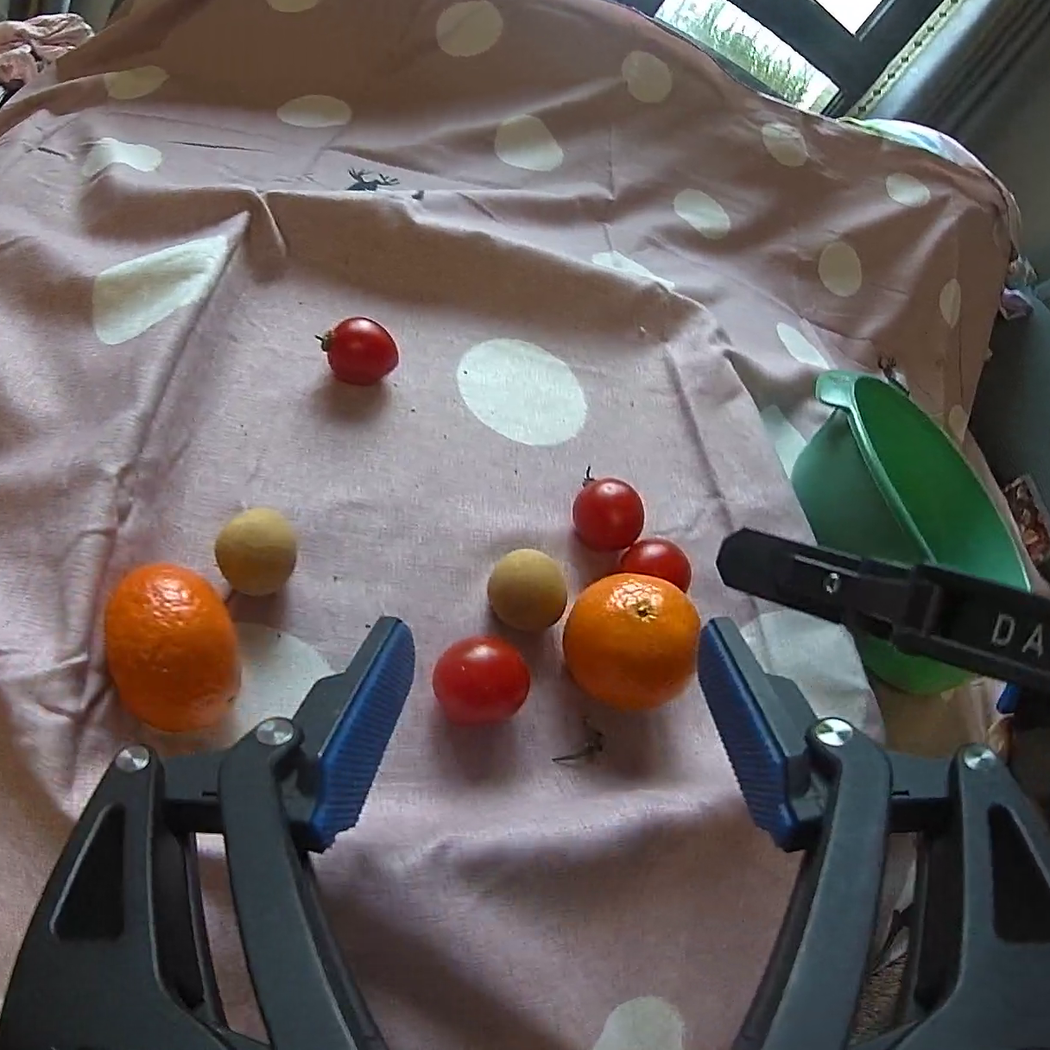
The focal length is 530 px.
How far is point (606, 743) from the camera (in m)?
0.17
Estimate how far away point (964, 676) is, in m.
0.21
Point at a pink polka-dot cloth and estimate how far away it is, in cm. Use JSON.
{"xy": [477, 230], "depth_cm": 26.2}
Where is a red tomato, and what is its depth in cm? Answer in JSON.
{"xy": [481, 679], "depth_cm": 13.9}
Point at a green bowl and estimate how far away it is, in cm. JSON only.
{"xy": [848, 481], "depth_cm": 22.6}
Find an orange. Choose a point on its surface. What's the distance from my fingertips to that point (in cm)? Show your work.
Where the fingertips would meet: pixel (563, 631), depth ≈ 13.1 cm
Orange: pixel (632, 642), depth ≈ 15.0 cm
Forward = object depth - fingertip depth = 15.0 - 13.1 = 1.9 cm
Right of the fingertips ≈ 2.0 cm
Down from the fingertips ≈ 0.9 cm
Total distance = √(forward² + right² + down²) = √(1.9² + 2.0² + 0.9²) = 2.9 cm
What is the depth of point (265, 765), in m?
0.06
